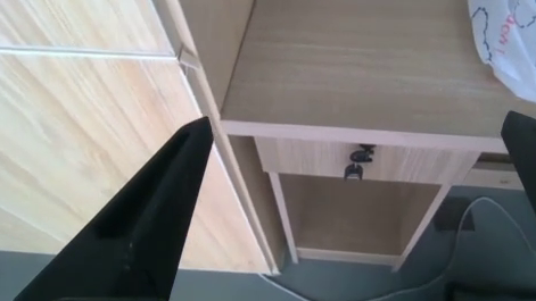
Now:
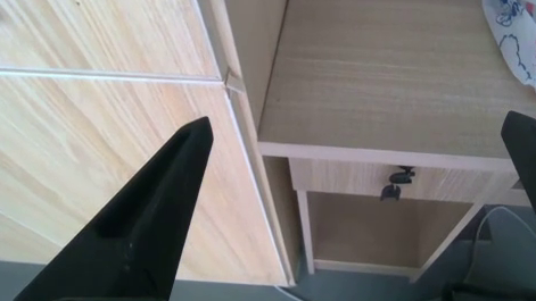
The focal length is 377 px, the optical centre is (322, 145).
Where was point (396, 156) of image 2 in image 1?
[355, 134]
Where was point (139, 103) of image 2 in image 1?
[101, 80]
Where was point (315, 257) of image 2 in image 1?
[297, 245]
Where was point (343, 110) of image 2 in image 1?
[305, 91]
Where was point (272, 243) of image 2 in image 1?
[249, 227]
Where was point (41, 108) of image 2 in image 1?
[8, 86]
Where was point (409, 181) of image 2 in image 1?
[369, 159]
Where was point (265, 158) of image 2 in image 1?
[231, 138]
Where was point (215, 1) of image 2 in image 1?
out of view
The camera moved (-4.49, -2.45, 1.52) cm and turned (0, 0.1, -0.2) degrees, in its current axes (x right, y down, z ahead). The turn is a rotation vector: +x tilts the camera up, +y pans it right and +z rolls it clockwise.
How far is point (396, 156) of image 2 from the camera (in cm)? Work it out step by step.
In image 1: (355, 134)
Lens distortion: small
With the camera's turn undone = (355, 134) rotated by (0, -0.1, 0.2) degrees = (354, 134)
Shift in x = 354 - 396 = -42 px
Pixels from centre = 354 - 322 = 32 px
Depth = (focal length * move right - pixels from centre * move ahead) / shift = (377 * (-4.49) - 32 * 1.52) / (-42) = (-1692.73 - 48.64) / (-42) = -1741.37 / (-42) = 41.5 cm
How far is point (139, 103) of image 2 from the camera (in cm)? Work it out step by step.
In image 1: (101, 80)
Lens distortion: small
With the camera's turn undone = (101, 80) rotated by (0, -0.1, 0.2) degrees = (100, 79)
Shift in x = 100 - 139 = -39 px
Pixels from centre = 100 - 322 = -222 px
Depth = (focal length * move right - pixels from centre * move ahead) / shift = (377 * (-4.49) - (-222) * 1.52) / (-39) = (-1692.73 - (-337.44)) / (-39) = -1355.29 / (-39) = 34.8 cm
